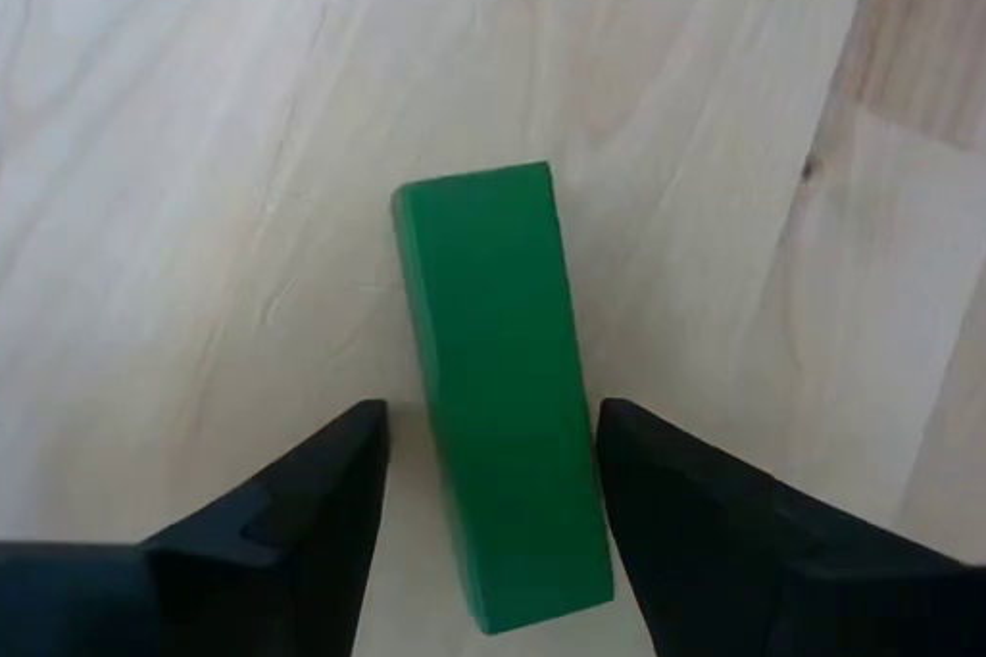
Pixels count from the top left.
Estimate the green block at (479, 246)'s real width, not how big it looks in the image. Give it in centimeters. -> Just about 2.4 cm.
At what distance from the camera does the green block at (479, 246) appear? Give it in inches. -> 3.7 in from the camera.
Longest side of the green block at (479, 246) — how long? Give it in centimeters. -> My estimate is 7.1 cm.
